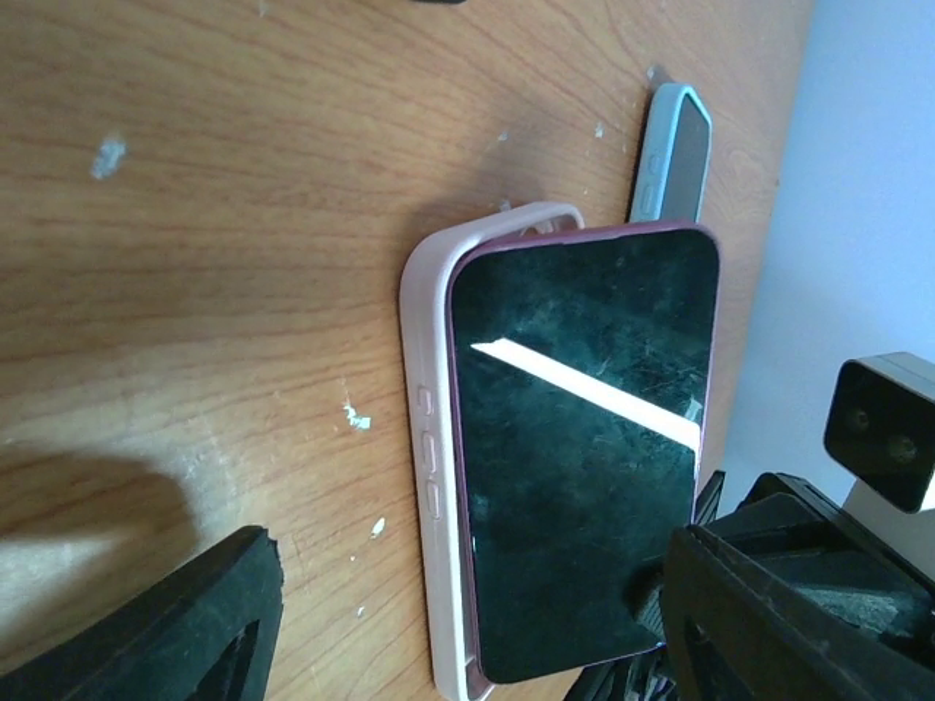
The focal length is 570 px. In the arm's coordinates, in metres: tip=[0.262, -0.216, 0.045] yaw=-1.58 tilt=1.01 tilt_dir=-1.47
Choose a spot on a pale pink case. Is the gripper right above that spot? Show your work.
Pale pink case: at (430, 266)
Spot straight below the gripper: (305, 491)
Offset right in the picture ≈ 0.033 m
Offset up in the picture ≈ 0.041 m
Picture right, in the arm's axes = (cos(yaw), sin(yaw)) = (cos(-1.58), sin(-1.58)) = (-0.009, -1.000)
Picture up, in the arm's axes = (-sin(yaw), cos(yaw)) = (1.000, -0.009)
Move = offset right × picture right + offset up × picture up = 0.033 × (-0.009, -1.000) + 0.041 × (1.000, -0.009) = (0.041, -0.033) m
New position = tip + move = (0.262, -0.216) + (0.041, -0.033) = (0.303, -0.249) m
Distance to move = √(0.041² + (-0.033)²) = 0.053 m
Lined up (within 0.02 m)? 0.053 ≥ 0.02, so no
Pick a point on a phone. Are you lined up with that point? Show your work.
Phone: at (582, 329)
Spot straight below the gripper: (305, 491)
Offset right in the picture ≈ 0.059 m
Offset up in the picture ≈ 0.025 m
Picture right, in the arm's axes = (cos(yaw), sin(yaw)) = (cos(-1.58), sin(-1.58)) = (-0.009, -1.000)
Picture up, in the arm's axes = (-sin(yaw), cos(yaw)) = (1.000, -0.009)
Move = offset right × picture right + offset up × picture up = 0.059 × (-0.009, -1.000) + 0.025 × (1.000, -0.009) = (0.024, -0.059) m
New position = tip + move = (0.262, -0.216) + (0.024, -0.059) = (0.286, -0.275) m
Distance to move = √(0.024² + (-0.059)²) = 0.064 m
Lined up (within 0.02 m)? 0.064 ≥ 0.02, so no
